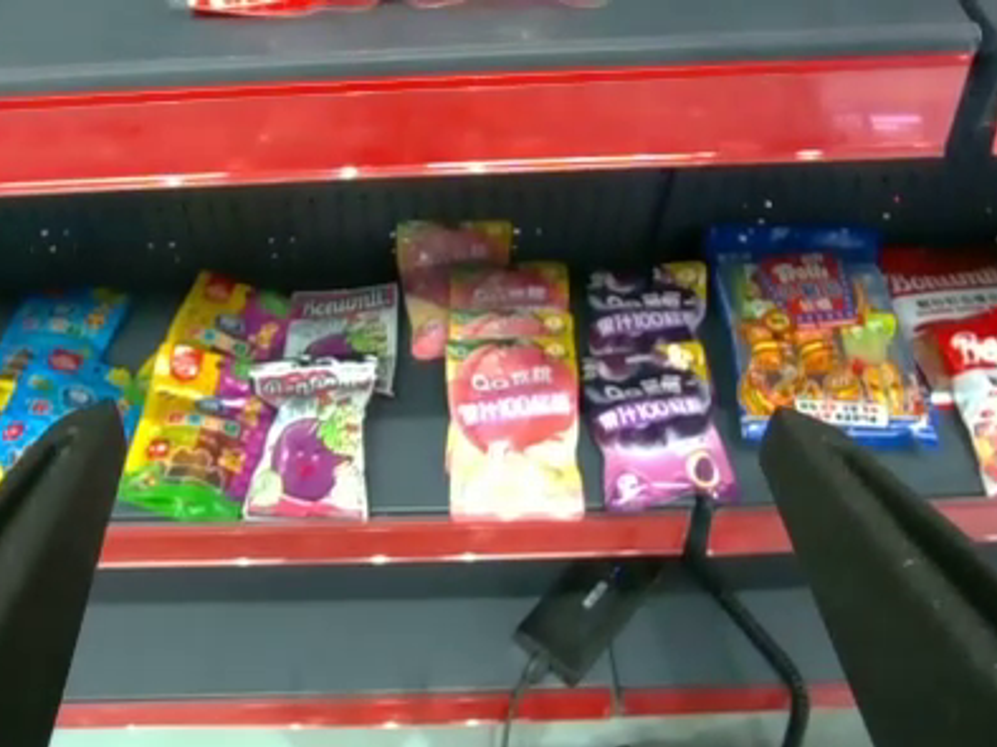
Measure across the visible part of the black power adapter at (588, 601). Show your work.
Real span ≈ 9.5 cm
Edges: (560, 579), (621, 628)
Span in pixels = √((621 - 560)² + (628 - 579)²) = 78 px
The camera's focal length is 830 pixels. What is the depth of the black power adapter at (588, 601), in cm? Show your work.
Depth = focal length × real span / span in pixels = 830 × 9.5 / 78 = 101.1 cm
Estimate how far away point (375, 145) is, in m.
0.357
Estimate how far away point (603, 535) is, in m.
0.706
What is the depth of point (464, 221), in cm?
80.2
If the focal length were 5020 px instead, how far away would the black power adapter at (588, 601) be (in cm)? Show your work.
Depth = focal length × real span / span in pixels = 5020 × 9.5 / 78 = 611.4 cm
